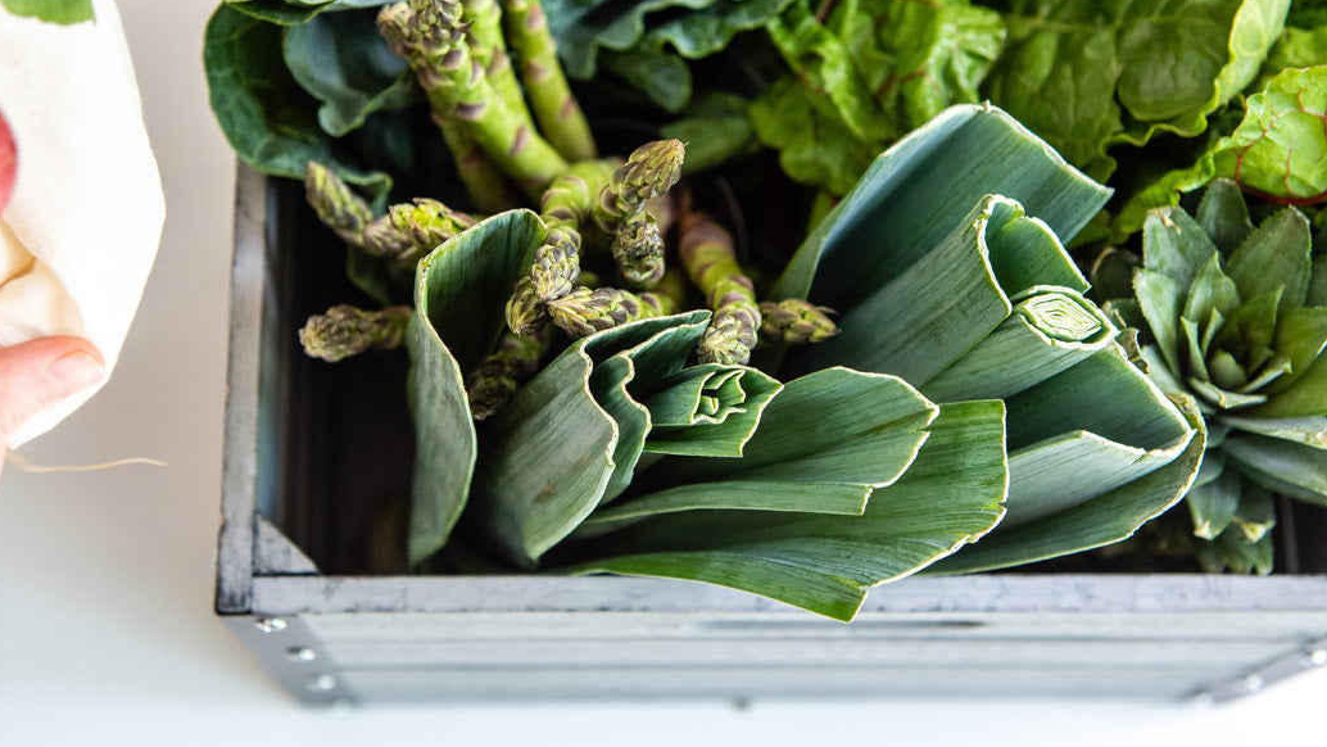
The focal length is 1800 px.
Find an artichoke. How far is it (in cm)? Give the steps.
Location: (1262, 356)
Opposite edges: (1222, 180), (1269, 567)
Size in the image = sqrt((1269 - 1222)**2 + (567 - 180)**2) = 390 px
Physical size ~ 11.6 cm
Distance = focal length * physical size / size in the image = 1800 * 11.6 / 390 = 53.5 cm
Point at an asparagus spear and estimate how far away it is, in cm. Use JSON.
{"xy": [537, 40], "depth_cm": 56.1}
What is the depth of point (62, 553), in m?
0.660
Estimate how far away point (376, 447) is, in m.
0.643
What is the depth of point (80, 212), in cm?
48.5
